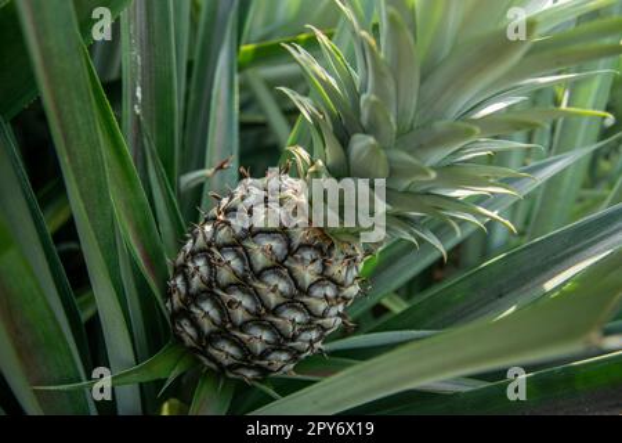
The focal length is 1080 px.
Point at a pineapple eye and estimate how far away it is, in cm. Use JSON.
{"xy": [199, 273], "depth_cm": 70.9}
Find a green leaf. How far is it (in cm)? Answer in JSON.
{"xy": [130, 195], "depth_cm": 70.1}
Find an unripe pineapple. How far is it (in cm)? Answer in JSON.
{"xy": [259, 287], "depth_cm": 69.6}
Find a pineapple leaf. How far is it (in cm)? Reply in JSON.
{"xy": [527, 119], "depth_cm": 63.6}
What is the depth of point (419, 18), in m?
0.64
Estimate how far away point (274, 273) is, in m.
0.70
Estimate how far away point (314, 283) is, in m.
0.70
